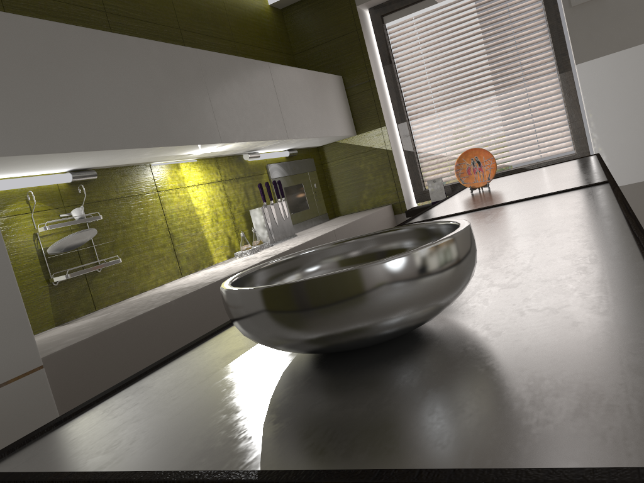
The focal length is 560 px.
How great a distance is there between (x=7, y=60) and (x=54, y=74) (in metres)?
0.16

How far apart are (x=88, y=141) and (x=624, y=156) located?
293cm

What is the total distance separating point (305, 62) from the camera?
410cm

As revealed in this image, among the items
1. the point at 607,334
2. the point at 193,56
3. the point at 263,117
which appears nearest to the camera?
the point at 607,334

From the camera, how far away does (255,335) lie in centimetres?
60

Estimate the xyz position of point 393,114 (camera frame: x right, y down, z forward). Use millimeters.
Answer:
(532, -944, 4154)

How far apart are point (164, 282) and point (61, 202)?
0.59 metres

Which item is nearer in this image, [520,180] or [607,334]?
[607,334]

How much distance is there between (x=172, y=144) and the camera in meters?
2.21

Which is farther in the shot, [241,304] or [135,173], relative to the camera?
[135,173]

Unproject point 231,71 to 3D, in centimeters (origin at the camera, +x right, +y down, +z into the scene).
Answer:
(-44, -83, 271)

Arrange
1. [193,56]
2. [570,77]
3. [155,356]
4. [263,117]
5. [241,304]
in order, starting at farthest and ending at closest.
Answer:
[570,77], [263,117], [193,56], [155,356], [241,304]

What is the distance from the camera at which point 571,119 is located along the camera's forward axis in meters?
3.59

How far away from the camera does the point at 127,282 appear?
7.58 ft

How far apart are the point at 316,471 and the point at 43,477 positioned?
0.89 feet

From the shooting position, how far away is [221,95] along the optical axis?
2585 millimetres

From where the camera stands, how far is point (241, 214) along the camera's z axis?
314 centimetres

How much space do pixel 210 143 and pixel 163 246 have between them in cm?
52

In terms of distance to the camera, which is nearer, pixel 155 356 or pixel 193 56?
pixel 155 356

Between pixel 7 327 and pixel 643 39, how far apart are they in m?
3.40

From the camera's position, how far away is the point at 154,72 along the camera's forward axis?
2201 millimetres

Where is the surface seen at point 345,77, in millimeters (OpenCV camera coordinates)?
(169, -1179, 3998)

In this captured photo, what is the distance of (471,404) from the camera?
1.38 feet
